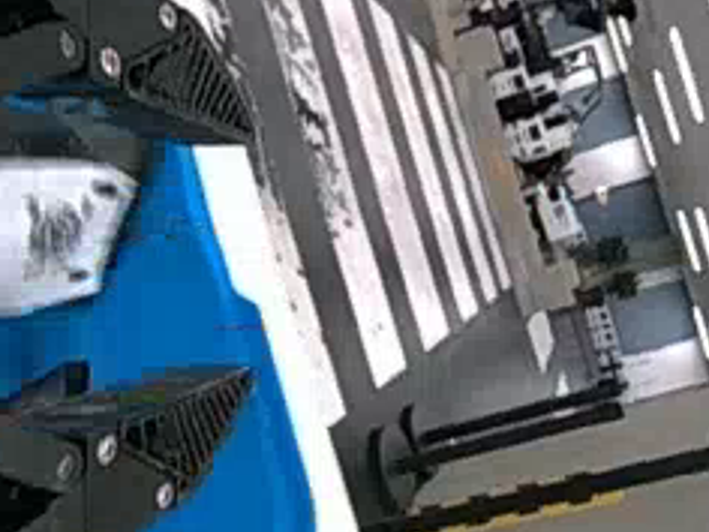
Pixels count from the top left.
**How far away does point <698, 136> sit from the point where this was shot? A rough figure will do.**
755 centimetres

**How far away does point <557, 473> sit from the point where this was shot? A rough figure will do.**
222 centimetres

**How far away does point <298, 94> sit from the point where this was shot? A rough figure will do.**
261 centimetres

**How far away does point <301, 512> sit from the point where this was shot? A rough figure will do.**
30 centimetres

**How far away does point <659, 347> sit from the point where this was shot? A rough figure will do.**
1035 centimetres

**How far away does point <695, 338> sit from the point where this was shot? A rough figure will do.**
1017 centimetres

